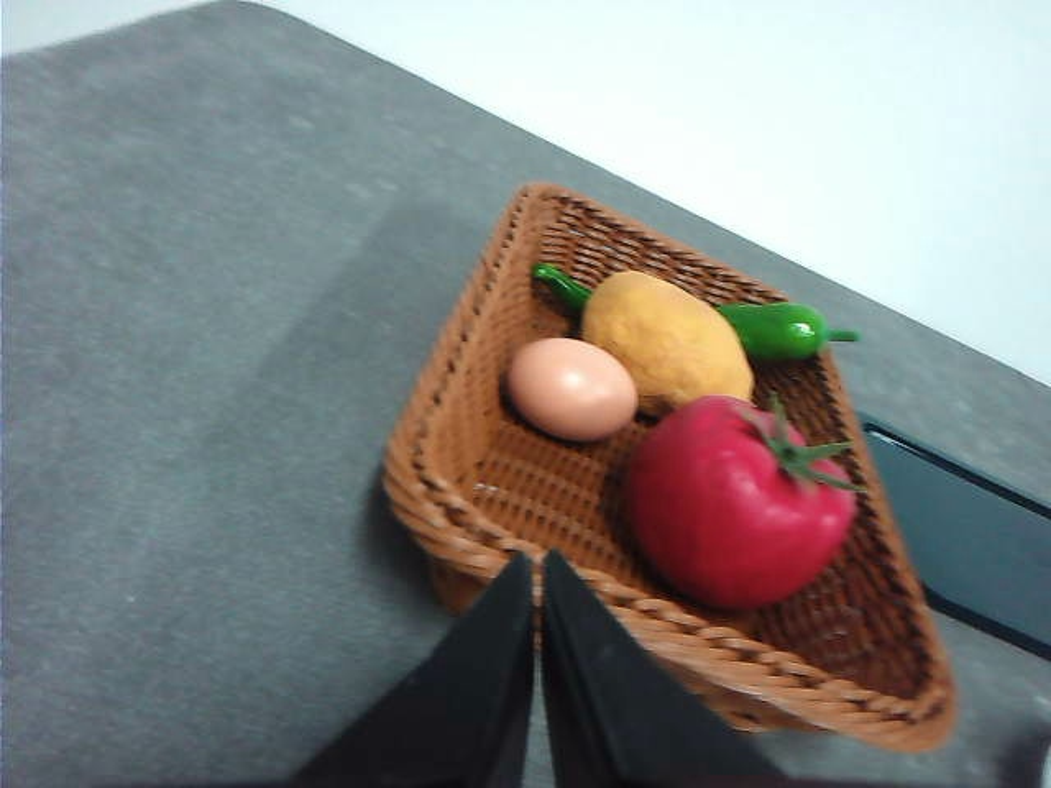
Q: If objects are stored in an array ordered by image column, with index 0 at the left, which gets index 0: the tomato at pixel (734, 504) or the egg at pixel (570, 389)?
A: the egg
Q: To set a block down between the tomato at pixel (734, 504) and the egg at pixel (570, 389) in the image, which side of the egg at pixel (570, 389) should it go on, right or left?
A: right
